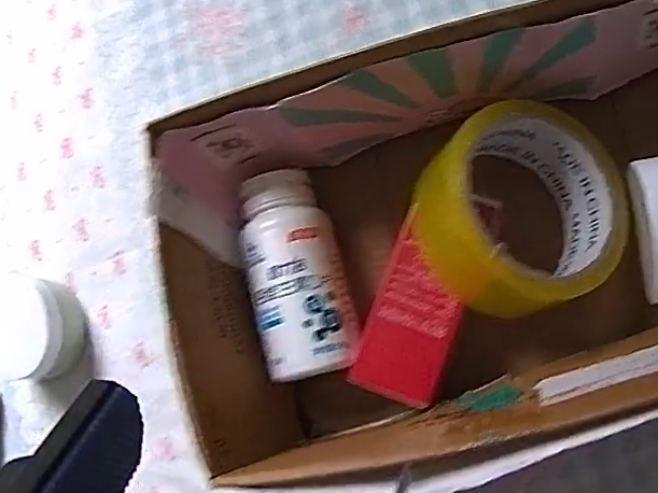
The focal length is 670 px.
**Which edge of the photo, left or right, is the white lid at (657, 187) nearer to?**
right

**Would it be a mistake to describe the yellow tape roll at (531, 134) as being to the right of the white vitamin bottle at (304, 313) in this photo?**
no

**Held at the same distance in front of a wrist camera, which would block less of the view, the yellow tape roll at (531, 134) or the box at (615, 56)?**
the yellow tape roll

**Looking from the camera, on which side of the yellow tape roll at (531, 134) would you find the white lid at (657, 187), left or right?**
right

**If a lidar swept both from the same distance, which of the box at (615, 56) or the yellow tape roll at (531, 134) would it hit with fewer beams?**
the yellow tape roll

